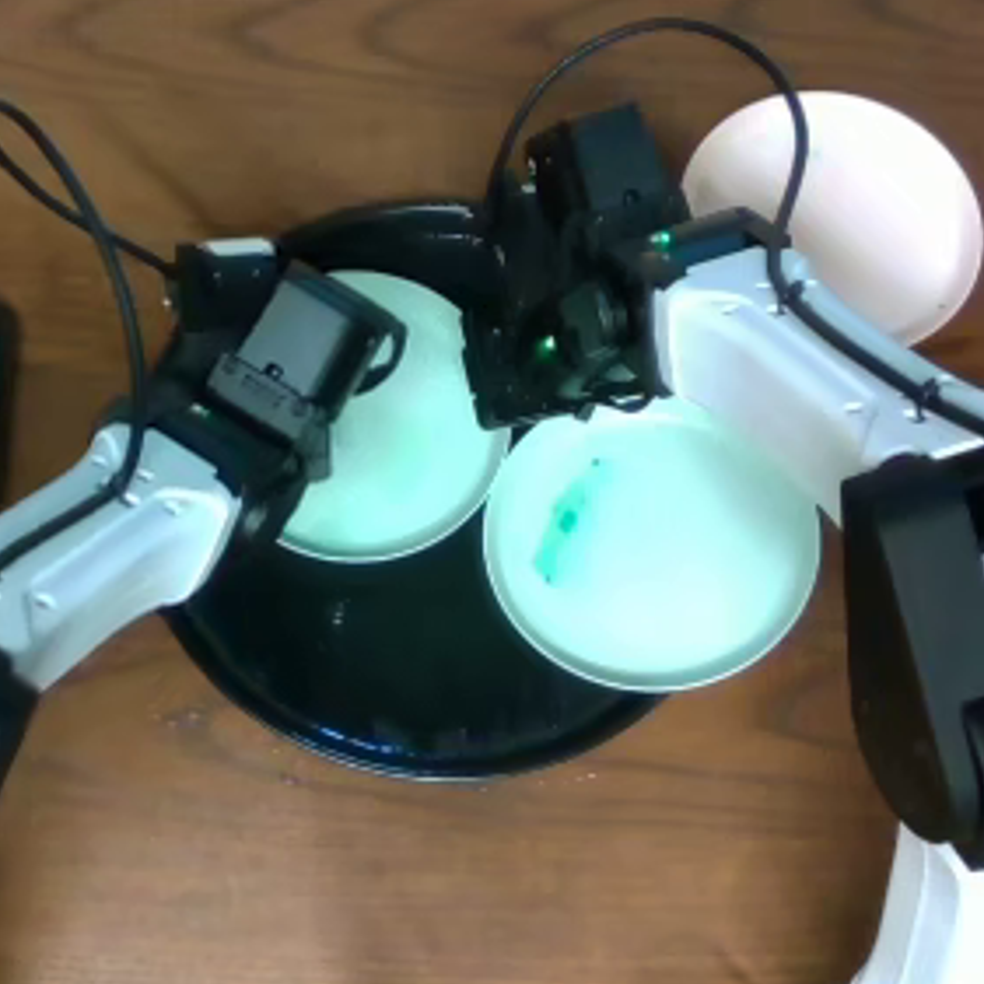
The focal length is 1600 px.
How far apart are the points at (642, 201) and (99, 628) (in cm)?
35.0
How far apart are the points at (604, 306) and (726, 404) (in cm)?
7.7
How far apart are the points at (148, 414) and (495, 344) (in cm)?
27.4
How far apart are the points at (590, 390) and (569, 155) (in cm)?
12.8
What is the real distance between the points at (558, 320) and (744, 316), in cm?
19.3
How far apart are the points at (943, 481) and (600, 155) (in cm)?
29.8
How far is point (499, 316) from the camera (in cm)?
86.2
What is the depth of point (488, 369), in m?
0.856
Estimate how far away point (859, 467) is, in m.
0.537
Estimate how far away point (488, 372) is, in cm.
85.6
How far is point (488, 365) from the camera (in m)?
0.856
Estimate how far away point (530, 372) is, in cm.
85.4
